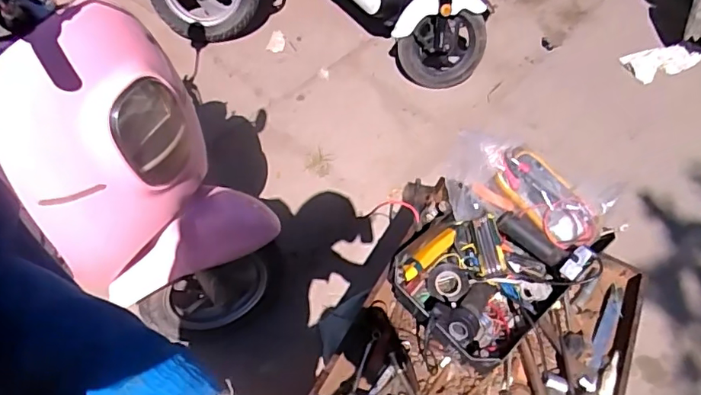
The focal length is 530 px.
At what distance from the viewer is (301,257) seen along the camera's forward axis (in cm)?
162.3

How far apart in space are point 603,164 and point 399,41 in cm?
88.6

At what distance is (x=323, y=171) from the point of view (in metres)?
1.819

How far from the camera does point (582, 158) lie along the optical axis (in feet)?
6.341

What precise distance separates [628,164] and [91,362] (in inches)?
78.19

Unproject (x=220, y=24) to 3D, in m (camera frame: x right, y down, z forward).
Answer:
(-0.494, -0.657, 1.999)

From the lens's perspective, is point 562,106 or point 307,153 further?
point 562,106

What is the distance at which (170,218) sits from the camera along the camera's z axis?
106.8 cm

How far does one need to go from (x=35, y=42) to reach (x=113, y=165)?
0.220m

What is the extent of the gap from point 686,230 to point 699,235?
3.9 centimetres

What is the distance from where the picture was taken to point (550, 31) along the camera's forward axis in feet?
7.731

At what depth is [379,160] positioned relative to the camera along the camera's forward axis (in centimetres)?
188.4

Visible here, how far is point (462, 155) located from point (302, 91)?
4.179 ft

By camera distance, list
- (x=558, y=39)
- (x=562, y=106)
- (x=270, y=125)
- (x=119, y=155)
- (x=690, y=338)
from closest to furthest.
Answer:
(x=119, y=155)
(x=690, y=338)
(x=270, y=125)
(x=562, y=106)
(x=558, y=39)

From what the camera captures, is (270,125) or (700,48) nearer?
(270,125)

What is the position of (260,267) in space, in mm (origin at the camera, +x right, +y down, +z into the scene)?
(-246, 190, 1430)

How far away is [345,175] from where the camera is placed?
6.018 feet

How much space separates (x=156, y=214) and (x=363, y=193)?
2.875ft

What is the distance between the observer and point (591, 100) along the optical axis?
2108 mm

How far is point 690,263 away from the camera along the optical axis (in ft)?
5.546

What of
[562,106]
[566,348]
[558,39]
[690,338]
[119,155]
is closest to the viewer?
[566,348]

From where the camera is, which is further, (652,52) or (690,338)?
(652,52)

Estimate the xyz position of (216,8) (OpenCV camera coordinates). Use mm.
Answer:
(-505, -708, 1970)
